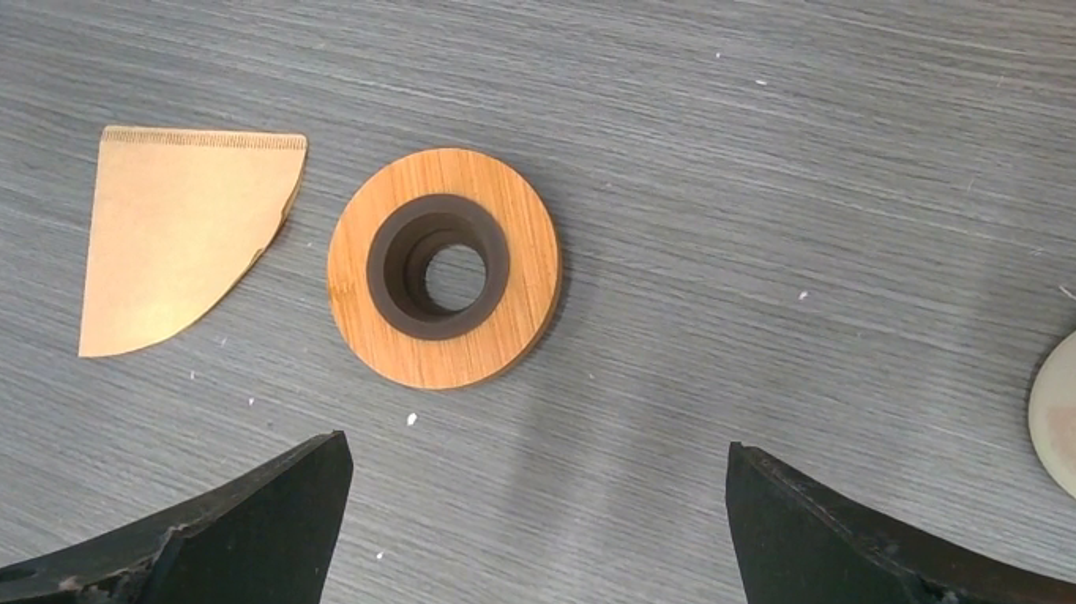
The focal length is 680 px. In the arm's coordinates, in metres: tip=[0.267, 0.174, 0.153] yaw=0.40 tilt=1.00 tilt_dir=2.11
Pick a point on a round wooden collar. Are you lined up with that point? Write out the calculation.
Round wooden collar: pixel (447, 197)
Spot straight below the gripper: (611, 453)
Error right in the picture ≈ -0.063 m
Error up in the picture ≈ 0.104 m
Picture right, in the arm's axes = (cos(yaw), sin(yaw)) = (cos(0.40), sin(0.40)) = (0.921, 0.389)
Picture up, in the arm's axes = (-sin(yaw), cos(yaw)) = (-0.389, 0.921)
Move = error right × picture right + error up × picture up = -0.063 × (0.921, 0.389) + 0.104 × (-0.389, 0.921) = (-0.098, 0.071) m
Target = tip + move = (0.267, 0.174) + (-0.098, 0.071) = (0.169, 0.245) m
Length of the move = √((-0.098)² + 0.071²) = 0.121 m
Lined up (within 0.02 m)? 0.121 ≥ 0.02, so no
